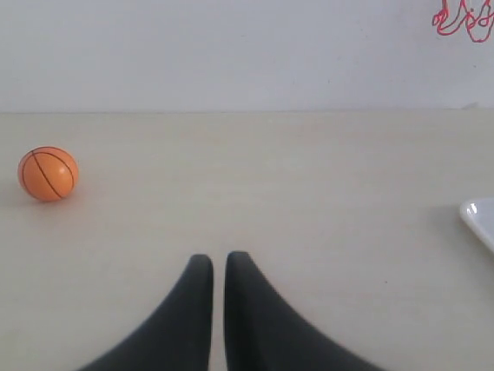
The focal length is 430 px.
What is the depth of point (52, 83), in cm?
68.9
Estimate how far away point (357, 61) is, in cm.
64.3
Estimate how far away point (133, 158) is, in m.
0.576
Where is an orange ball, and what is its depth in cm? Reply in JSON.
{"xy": [48, 174], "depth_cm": 45.9}
